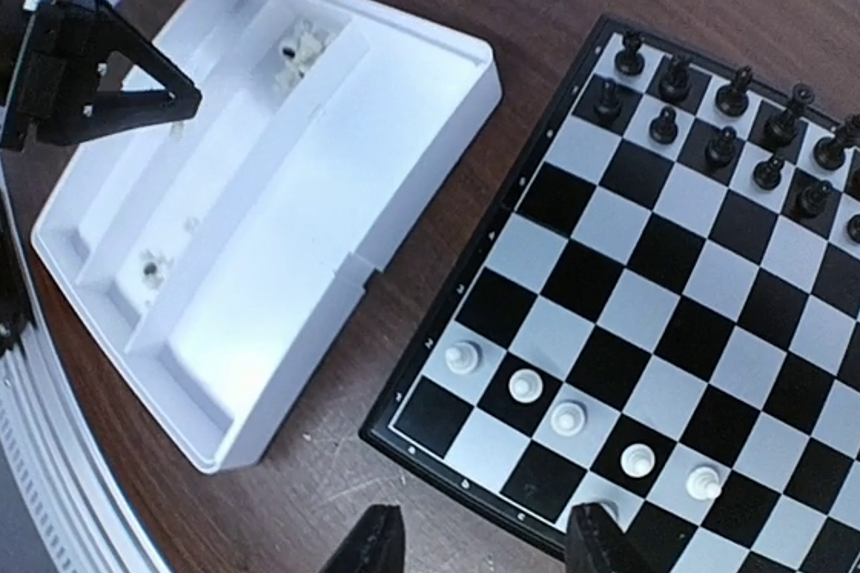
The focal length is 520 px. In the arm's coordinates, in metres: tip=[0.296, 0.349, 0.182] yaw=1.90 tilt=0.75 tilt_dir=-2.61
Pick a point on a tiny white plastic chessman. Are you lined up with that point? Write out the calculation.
Tiny white plastic chessman: pixel (705, 480)
Where the gripper would land if lowered vertically: (543, 463)
Error right in the picture: about 0.078 m
Error up in the picture: about -0.014 m
Picture right, in the arm's axes = (cos(yaw), sin(yaw)) = (cos(1.90), sin(1.90)) = (-0.323, 0.946)
Picture up, in the arm's axes = (-sin(yaw), cos(yaw)) = (-0.946, -0.323)
Move = error right * picture right + error up * picture up = 0.078 * (-0.323, 0.946) + (-0.014) * (-0.946, -0.323) = (-0.012, 0.078) m
New position = tip + move = (0.296, 0.349) + (-0.012, 0.078) = (0.284, 0.427) m
Distance to move = sqrt((-0.012)^2 + 0.078^2) = 0.079 m
Lined up (within 0.02 m)? 0.079 >= 0.02, so no
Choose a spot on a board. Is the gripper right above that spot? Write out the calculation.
Board: pixel (722, 332)
Where the gripper would land if lowered vertically: (543, 463)
Error right in the picture: about 0.091 m
Error up in the picture: about 0.057 m
Picture right, in the arm's axes = (cos(yaw), sin(yaw)) = (cos(1.90), sin(1.90)) = (-0.323, 0.946)
Picture up, in the arm's axes = (-sin(yaw), cos(yaw)) = (-0.946, -0.323)
Move = error right * picture right + error up * picture up = 0.091 * (-0.323, 0.946) + 0.057 * (-0.946, -0.323) = (-0.083, 0.068) m
New position = tip + move = (0.296, 0.349) + (-0.083, 0.068) = (0.213, 0.417) m
Distance to move = sqrt((-0.083)^2 + 0.068^2) = 0.107 m
Lined up (within 0.02 m)? 0.107 >= 0.02, so no
